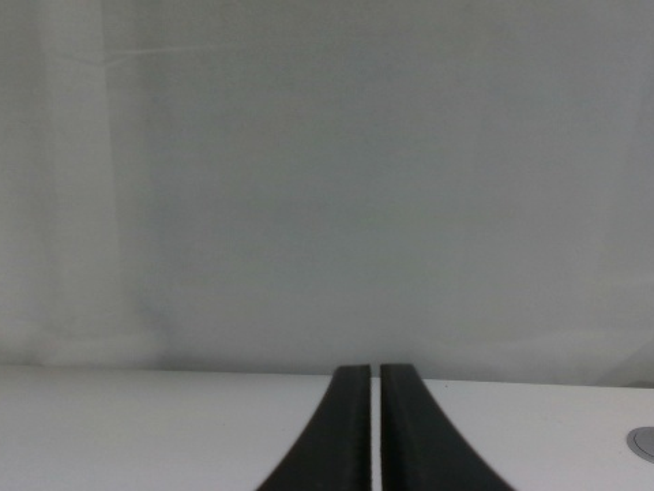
Prompt: What's the straight distance from the spot at (294,333) over to the spot at (165,284), in mm? Roughly is fine. Just the number.
Response: 138

Prompt: please estimate depth for the spot at (266,374)
Measure in mm. Roughly is fine. Just the number.
Response: 629

Prompt: what depth is the spot at (165,284) at
Measure in mm. Roughly is fine. Just the number.
Response: 619

Prompt: Tell me how far into the scene the spot at (195,225) sits, measured from the camera. Measure in mm. Roughly is fine. Just the number.
Response: 598

Prompt: From the camera, how far is the spot at (523,51), in mm? Roughly is fine. Just the number.
Response: 526

Prompt: Say whether the spot at (428,74) is located less than 400 mm from the camera that shot this. (yes/no)
Response: No.

Prompt: If I'm looking through this camera, how far away is the spot at (557,292), in mm? Roughly is fine. Just the number.
Response: 590

